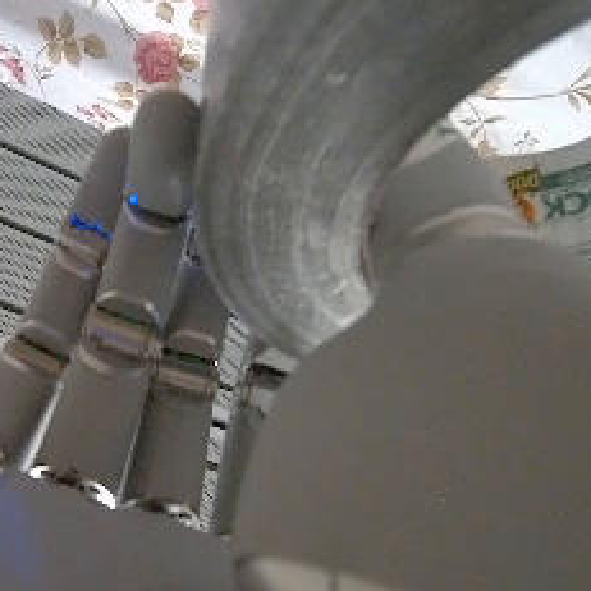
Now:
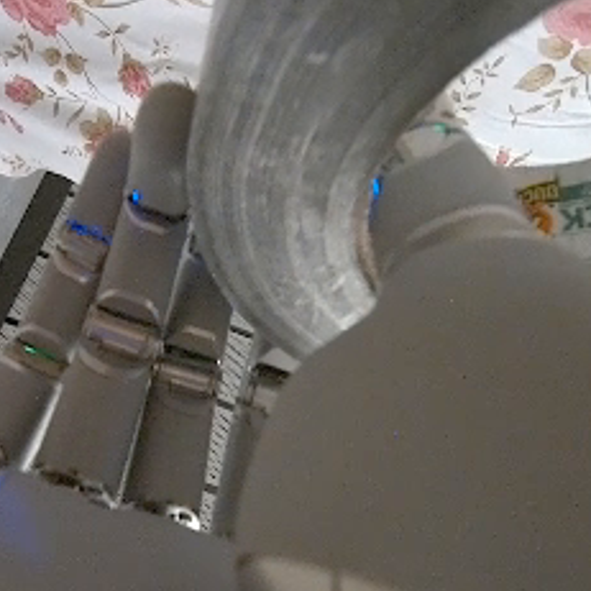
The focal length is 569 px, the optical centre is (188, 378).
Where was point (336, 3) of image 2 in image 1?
moved
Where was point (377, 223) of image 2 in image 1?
moved
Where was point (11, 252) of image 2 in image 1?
out of view
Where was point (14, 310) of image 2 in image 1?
out of view
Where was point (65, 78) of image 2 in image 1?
out of view
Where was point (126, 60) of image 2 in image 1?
out of view
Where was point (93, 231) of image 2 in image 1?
moved
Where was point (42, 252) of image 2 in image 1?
out of view
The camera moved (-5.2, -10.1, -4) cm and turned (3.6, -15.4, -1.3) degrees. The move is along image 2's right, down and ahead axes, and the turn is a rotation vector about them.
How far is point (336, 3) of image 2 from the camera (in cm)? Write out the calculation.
Same point in image 1: it moved, so can't triangulate
Depth: about 6.2 cm
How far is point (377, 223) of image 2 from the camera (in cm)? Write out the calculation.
Same point in image 1: it moved, so can't triangulate
Depth: about 9.1 cm
